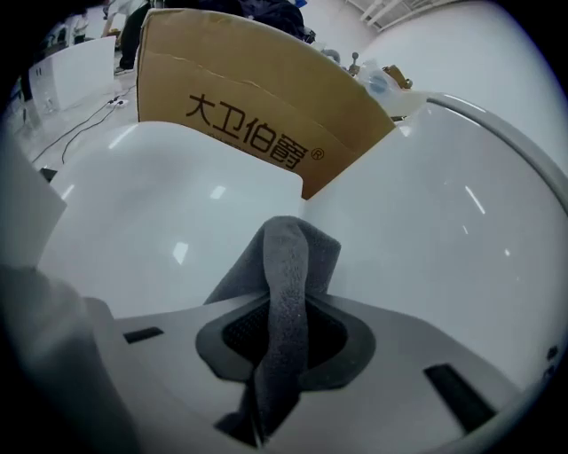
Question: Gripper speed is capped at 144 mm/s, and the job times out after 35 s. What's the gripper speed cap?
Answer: The gripper speed is capped at 144 mm/s.

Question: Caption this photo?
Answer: A gripper holds dark grey fabric in front of glossy white surfaces and a brown cardboard box.

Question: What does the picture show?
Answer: A wide fisheye view shows a gripper with a piece of dark grey fabric, shiny white surfaces around it, and a cardboard box with Chinese characters behind.

Question: Can you tell if the surface at [379, 300] is closer to the camera than the surface at [374, 313]? Reply YES or NO.
Answer: NO

Question: Identify the one closer to the camera: the surface at [232, 130] or the point at [289, 267]. Use a full sentence.
Answer: Between the point at [289, 267] and the surface at [232, 130], the nearer to the camera turns out to be the point at [289, 267].

Question: Does the surface at [303, 284] lie beyond 120 millimeters of the camera? Reply YES or NO.
Answer: NO

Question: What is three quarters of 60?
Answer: Three quarters of 60 is 45.

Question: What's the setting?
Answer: It looks like a bright indoor room with white walls, with glossy white curved surfaces close to the camera.

